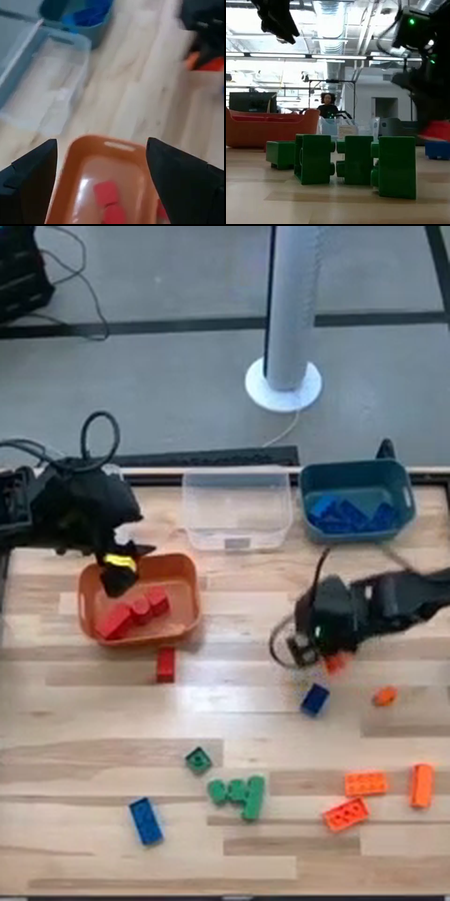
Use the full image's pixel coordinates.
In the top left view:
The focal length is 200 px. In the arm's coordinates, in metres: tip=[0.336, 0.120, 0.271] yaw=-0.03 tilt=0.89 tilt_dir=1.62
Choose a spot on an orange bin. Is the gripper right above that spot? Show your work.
Orange bin: pixel (93, 156)
Where the gripper would land: (104, 200)
Gap right in the picture ≈ -0.014 m
Gap up in the picture ≈ 0.080 m
Picture right, in the arm's axes = (cos(yaw), sin(yaw)) = (cos(-0.03), sin(-0.03)) = (1.000, -0.030)
Picture up, in the arm's axes = (-sin(yaw), cos(yaw)) = (0.030, 1.000)
Move = gap right × picture right + gap up × picture up = -0.014 × (1.000, -0.030) + 0.080 × (0.030, 1.000) = (-0.012, 0.080) m
New position = tip + move = (0.336, 0.120) + (-0.012, 0.080) = (0.324, 0.200) m
Distance to move = √((-0.012)² + 0.080²) = 0.081 m
Lined up (within 0.02 m)? 0.081 ≥ 0.02, so no
